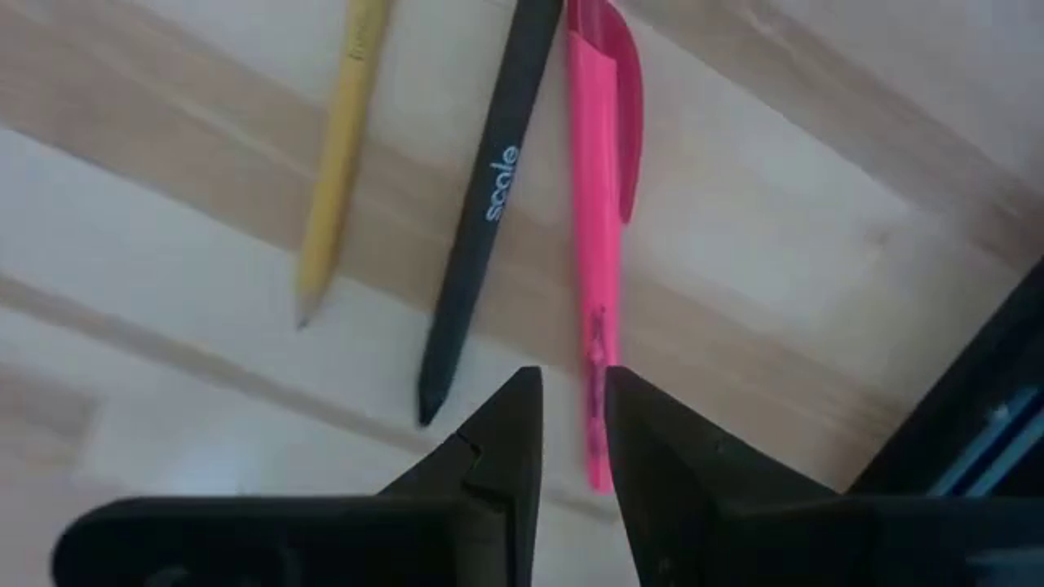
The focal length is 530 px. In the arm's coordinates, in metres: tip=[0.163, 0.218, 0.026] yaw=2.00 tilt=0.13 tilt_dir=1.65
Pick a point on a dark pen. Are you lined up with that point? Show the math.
Dark pen: at (491, 168)
Going straight down, the gripper lands at: (544, 307)
Offset right in the image ≈ -0.014 m
Offset up in the image ≈ 0.038 m
Image right, in the arm's axes = (cos(yaw), sin(yaw)) = (cos(2.00), sin(2.00)) = (-0.416, 0.909)
Image up, in the arm's axes = (-sin(yaw), cos(yaw)) = (-0.909, -0.416)
Move = offset right · image right + offset up · image up = -0.014 · (-0.416, 0.909) + 0.038 · (-0.909, -0.416) = (-0.029, -0.029) m
Target = tip + move = (0.163, 0.218) + (-0.029, -0.029) = (0.134, 0.189) m
Distance to move = √((-0.029)² + (-0.029)²) = 0.041 m
Lined up (within 0.02 m)? 0.041 ≥ 0.02, so no
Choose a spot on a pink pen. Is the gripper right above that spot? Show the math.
Pink pen: at (604, 51)
Going straight down, the gripper lands at: (544, 307)
Offset right in the image ≈ 0.012 m
Offset up in the image ≈ 0.065 m
Image right, in the arm's axes = (cos(yaw), sin(yaw)) = (cos(2.00), sin(2.00)) = (-0.416, 0.909)
Image up, in the arm's axes = (-sin(yaw), cos(yaw)) = (-0.909, -0.416)
Move = offset right · image right + offset up · image up = 0.012 · (-0.416, 0.909) + 0.065 · (-0.909, -0.416) = (-0.064, -0.016) m
Target = tip + move = (0.163, 0.218) + (-0.064, -0.016) = (0.099, 0.202) m
Distance to move = √((-0.064)² + (-0.016)²) = 0.066 m
Lined up (within 0.02 m)? 0.066 ≥ 0.02, so no
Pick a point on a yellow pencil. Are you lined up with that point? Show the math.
Yellow pencil: at (323, 206)
Going straight down, the gripper lands at: (544, 307)
Offset right in the image ≈ -0.056 m
Offset up in the image ≈ 0.030 m
Image right, in the arm's axes = (cos(yaw), sin(yaw)) = (cos(2.00), sin(2.00)) = (-0.416, 0.909)
Image up, in the arm's axes = (-sin(yaw), cos(yaw)) = (-0.909, -0.416)
Move = offset right · image right + offset up · image up = -0.056 · (-0.416, 0.909) + 0.030 · (-0.909, -0.416) = (-0.004, -0.063) m
Target = tip + move = (0.163, 0.218) + (-0.004, -0.063) = (0.159, 0.155) m
Distance to move = √((-0.004)² + (-0.063)²) = 0.063 m
Lined up (within 0.02 m)? 0.063 ≥ 0.02, so no
